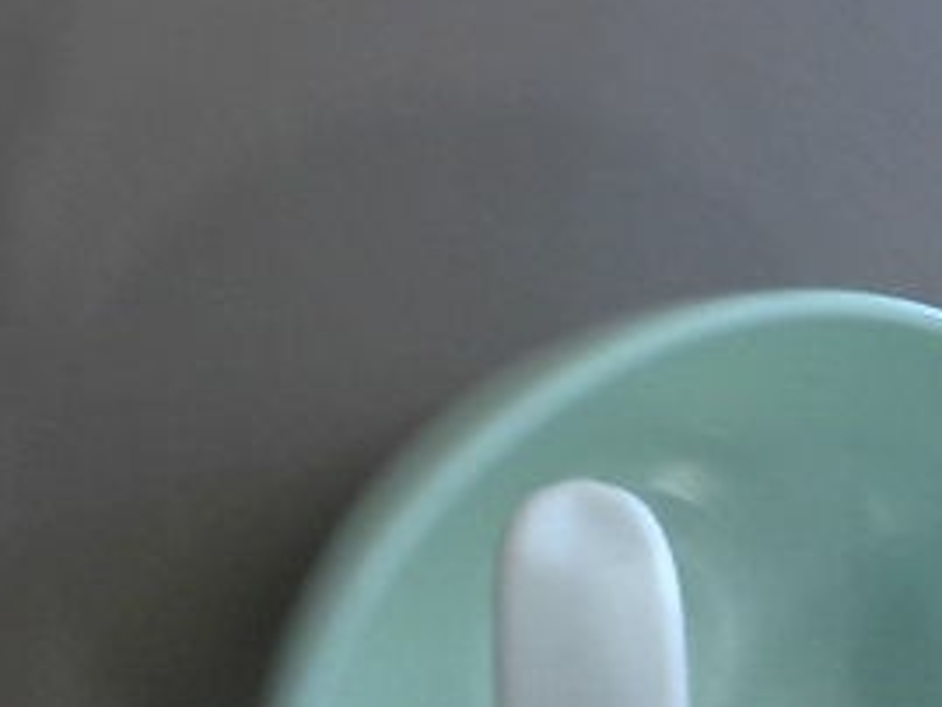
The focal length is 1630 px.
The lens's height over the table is 235 mm.
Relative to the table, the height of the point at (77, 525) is 0 mm.
